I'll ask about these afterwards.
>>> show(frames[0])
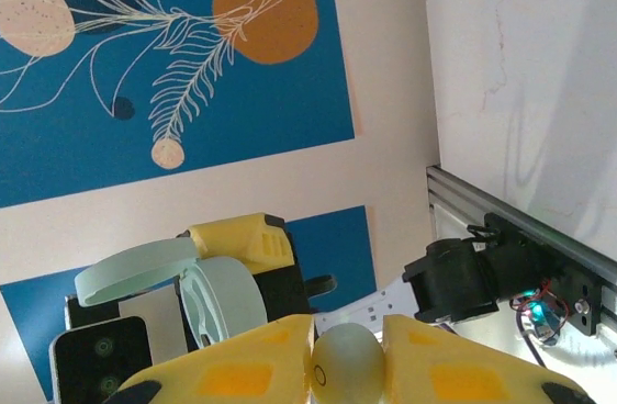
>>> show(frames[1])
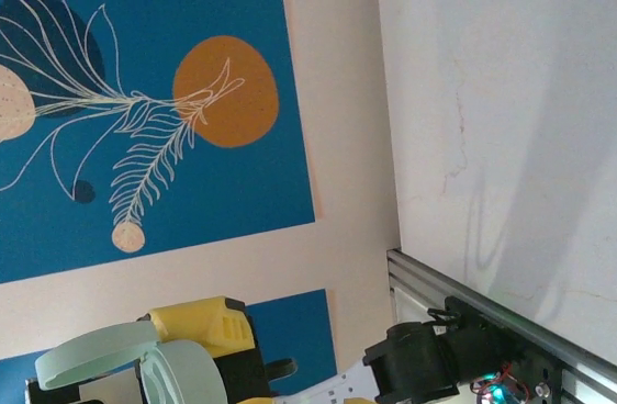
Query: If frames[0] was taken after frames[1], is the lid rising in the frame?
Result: yes
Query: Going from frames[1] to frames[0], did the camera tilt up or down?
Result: down
